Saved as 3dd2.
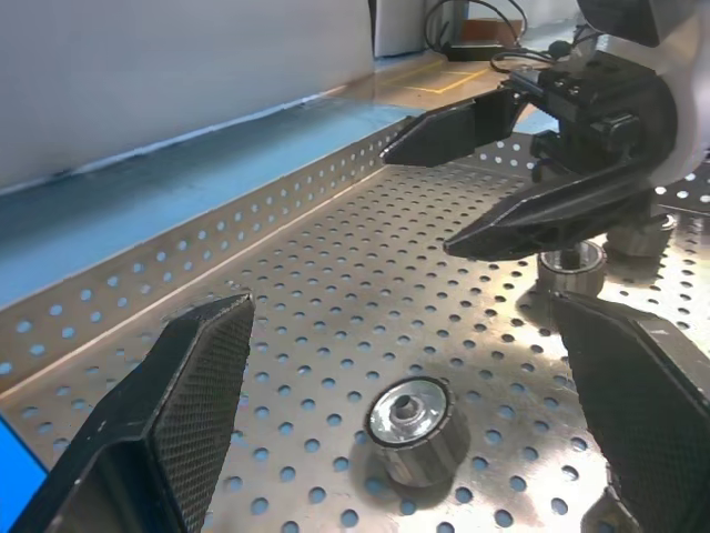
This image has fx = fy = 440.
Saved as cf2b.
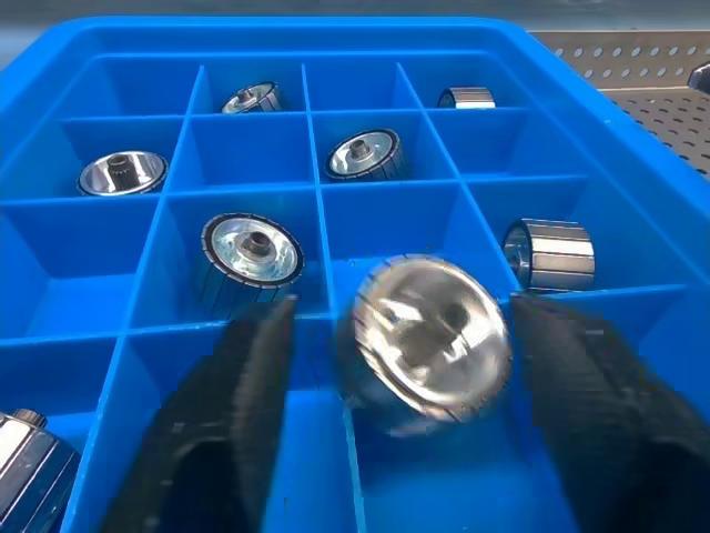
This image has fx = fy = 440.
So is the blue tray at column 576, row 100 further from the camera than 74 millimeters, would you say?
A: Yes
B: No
A: Yes
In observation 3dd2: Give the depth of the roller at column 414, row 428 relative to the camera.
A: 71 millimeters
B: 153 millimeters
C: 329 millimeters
B: 153 millimeters
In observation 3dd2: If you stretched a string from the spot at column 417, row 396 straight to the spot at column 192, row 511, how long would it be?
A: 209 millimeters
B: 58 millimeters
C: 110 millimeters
C: 110 millimeters
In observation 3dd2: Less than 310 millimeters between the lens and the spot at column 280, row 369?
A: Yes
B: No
A: Yes
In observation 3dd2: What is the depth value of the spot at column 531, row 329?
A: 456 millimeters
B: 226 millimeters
B: 226 millimeters
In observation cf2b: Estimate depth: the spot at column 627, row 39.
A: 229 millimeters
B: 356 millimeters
B: 356 millimeters
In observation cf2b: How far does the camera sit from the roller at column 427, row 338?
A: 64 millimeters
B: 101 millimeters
B: 101 millimeters
